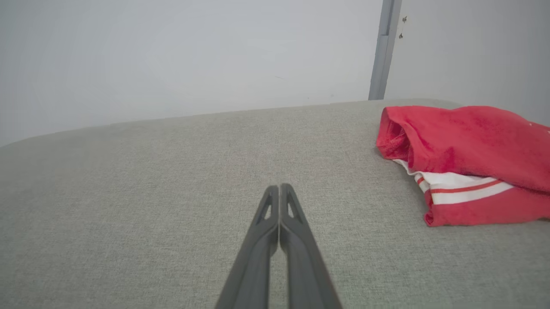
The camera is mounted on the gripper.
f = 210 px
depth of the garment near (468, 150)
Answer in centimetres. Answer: Somewhere near 19.9 cm.
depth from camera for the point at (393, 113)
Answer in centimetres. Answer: I'd say 27.9 cm.
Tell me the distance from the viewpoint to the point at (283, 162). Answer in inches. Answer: It's roughly 10.5 in from the lens.
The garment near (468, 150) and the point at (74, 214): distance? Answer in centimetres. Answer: It's about 43.0 cm.
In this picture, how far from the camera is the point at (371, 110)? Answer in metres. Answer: Close to 0.382 m.
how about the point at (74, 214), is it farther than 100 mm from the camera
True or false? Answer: true
